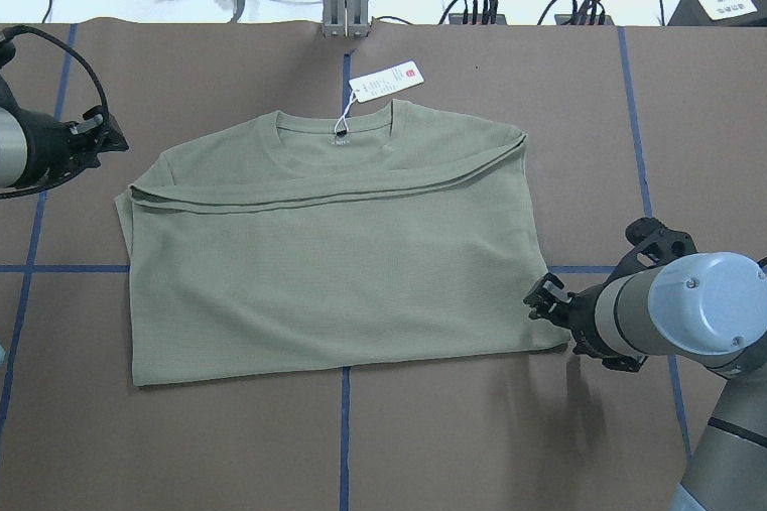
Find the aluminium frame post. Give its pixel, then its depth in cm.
(345, 14), 99.2 cm
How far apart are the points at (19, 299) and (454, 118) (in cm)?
61.9
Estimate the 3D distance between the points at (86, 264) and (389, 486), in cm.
47.4
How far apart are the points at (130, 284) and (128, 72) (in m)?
0.35
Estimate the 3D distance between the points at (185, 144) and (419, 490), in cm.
55.9
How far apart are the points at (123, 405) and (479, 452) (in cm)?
42.1
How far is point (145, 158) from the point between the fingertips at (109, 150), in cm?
12.9
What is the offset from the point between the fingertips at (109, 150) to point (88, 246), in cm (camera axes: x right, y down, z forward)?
-5.4, 10.1, 7.4
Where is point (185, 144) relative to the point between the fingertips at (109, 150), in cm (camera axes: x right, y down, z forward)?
5.7, -4.6, 13.1
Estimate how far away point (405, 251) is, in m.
0.89
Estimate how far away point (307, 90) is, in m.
1.00
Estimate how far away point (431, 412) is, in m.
0.83
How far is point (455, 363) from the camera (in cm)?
85.7
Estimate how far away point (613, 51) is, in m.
1.03
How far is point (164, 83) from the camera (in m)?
0.99
